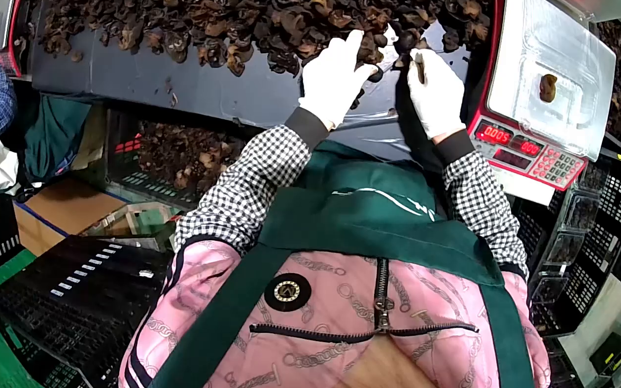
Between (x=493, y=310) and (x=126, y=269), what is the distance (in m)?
0.910

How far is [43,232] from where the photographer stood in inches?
40.52

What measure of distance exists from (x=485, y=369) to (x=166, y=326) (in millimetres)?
230

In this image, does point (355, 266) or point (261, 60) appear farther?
point (261, 60)

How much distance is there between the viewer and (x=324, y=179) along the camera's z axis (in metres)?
0.435

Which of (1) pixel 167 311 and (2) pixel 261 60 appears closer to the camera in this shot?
(1) pixel 167 311

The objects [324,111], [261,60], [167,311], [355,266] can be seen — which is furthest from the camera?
[261,60]

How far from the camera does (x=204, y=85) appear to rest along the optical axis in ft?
1.642

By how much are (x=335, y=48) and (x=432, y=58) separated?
0.141m

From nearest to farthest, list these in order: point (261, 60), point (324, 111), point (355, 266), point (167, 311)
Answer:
1. point (167, 311)
2. point (355, 266)
3. point (324, 111)
4. point (261, 60)

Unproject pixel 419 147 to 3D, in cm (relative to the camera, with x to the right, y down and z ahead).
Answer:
(19.5, -8.0, 51.1)

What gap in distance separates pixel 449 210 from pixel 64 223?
206.3 cm

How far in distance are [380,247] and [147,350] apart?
197mm

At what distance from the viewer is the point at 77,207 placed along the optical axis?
1.510 m

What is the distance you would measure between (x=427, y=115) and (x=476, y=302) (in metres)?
0.271

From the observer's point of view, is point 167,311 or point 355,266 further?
point 355,266

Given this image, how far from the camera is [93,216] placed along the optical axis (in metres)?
1.598

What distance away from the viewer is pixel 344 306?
0.648 ft

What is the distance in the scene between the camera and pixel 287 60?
1.496ft

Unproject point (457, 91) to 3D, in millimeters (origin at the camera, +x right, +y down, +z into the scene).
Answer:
(221, -145, 390)

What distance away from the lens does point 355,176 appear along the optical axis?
43.0cm

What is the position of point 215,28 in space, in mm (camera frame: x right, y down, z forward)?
(-154, -269, 425)

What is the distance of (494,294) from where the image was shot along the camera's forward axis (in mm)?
217
